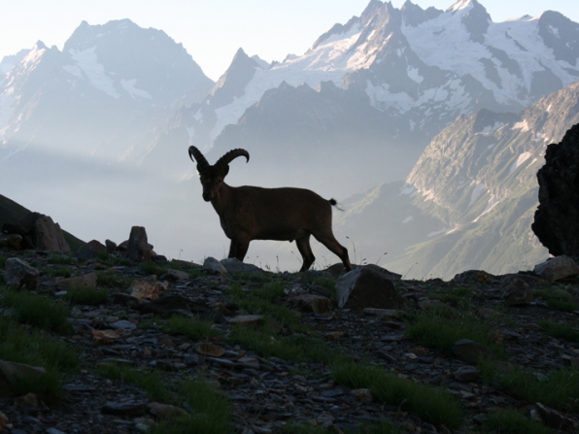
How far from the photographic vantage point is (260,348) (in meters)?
13.5

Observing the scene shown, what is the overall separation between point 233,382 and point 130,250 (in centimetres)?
1750

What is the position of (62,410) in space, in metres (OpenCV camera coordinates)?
(-1.74, 1.48, 9.09)

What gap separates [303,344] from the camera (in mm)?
14493

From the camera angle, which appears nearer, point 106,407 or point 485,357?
point 106,407

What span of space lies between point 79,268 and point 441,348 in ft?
31.8

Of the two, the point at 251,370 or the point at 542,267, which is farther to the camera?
the point at 542,267

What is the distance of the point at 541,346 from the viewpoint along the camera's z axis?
16.6 metres

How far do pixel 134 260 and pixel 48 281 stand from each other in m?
7.85

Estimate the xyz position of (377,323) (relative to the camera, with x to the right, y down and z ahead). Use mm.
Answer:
(1290, 1568, 17397)

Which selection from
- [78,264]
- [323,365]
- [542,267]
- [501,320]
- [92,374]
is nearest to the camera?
[92,374]

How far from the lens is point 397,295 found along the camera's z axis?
64.4ft

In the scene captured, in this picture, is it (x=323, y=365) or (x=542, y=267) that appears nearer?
(x=323, y=365)

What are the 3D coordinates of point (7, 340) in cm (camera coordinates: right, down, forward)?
(-255, 111, 1068)

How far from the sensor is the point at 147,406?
31.1 feet

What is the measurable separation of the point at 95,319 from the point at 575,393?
574 cm

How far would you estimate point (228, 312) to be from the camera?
16965 mm

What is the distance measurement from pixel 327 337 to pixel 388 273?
16693 mm

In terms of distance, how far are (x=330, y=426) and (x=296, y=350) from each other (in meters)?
4.00

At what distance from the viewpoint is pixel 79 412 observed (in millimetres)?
9117

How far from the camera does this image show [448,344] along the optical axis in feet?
49.4

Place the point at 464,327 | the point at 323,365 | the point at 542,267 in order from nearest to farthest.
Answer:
the point at 323,365, the point at 464,327, the point at 542,267

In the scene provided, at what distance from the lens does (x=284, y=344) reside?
1402 cm
